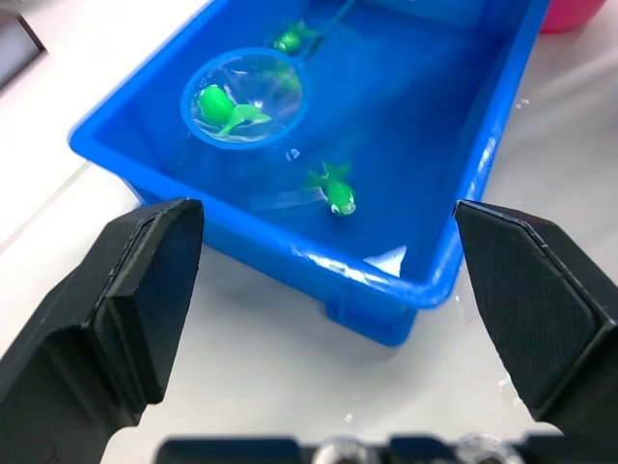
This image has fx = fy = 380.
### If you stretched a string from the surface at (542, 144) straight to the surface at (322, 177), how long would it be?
about 162 mm

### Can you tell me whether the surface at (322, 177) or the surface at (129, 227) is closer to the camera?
the surface at (129, 227)

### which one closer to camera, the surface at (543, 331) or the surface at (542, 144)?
the surface at (543, 331)

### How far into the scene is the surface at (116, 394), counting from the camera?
about 62 mm

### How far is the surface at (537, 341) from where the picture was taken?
about 67 mm

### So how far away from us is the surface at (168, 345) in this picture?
about 71 mm

